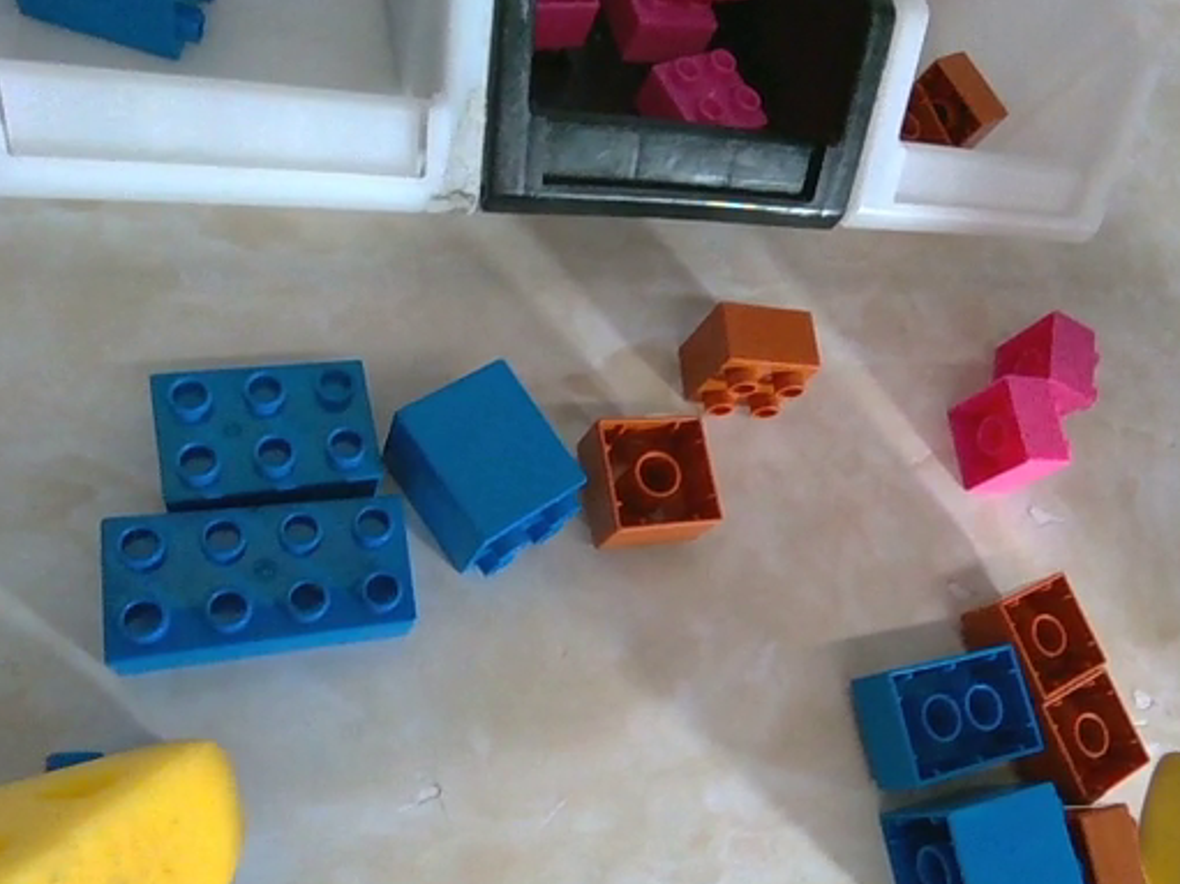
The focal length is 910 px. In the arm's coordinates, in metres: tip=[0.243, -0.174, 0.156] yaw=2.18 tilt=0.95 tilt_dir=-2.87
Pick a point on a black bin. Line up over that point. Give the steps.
Black bin: at (654, 162)
Where the gripper would land: (430, 835)
Error right in the image ≈ 0.035 m
Error up in the image ≈ 0.182 m
Image right, in the arm's axes = (cos(yaw), sin(yaw)) = (cos(2.18), sin(2.18)) = (-0.572, 0.820)
Image up, in the arm's axes = (-sin(yaw), cos(yaw)) = (-0.820, -0.572)
Move = error right · image right + error up · image up = 0.035 · (-0.572, 0.820) + 0.182 · (-0.820, -0.572) = (-0.169, -0.075) m
New position = tip + move = (0.243, -0.174) + (-0.169, -0.075) = (0.074, -0.249) m
Distance to move = √((-0.169)² + (-0.075)²) = 0.185 m
Already lined up (within 0.02 m)? 0.185 ≥ 0.02, so no
